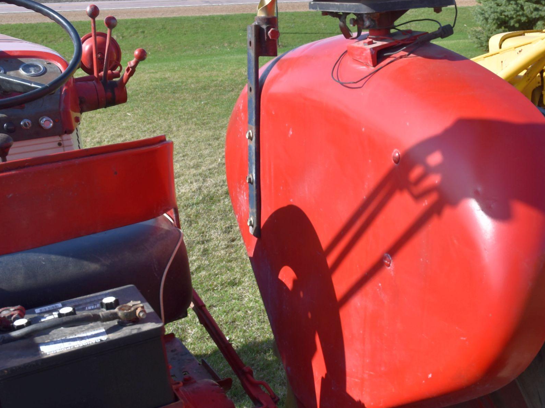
### Distance from camera to the metal support bracket located at (257, 49) minus distance to the red tractor fender located at (400, 230): what is it, in feet? No need to be exact.
1

### Distance from camera to pixel (226, 301) minus distance to pixel (413, 301): what is it, in feet? No need to be exact.
8

### How far away does the tractor battery sit from the point where this was shot, in feet? No need to be exact.
6

### is pixel (460, 326) closer than 3.4 ft to the camera
Return a boolean.
False

### Determine whether pixel (276, 263) is positioned at a distance of less than 20 ft from the camera. Return a boolean.
True

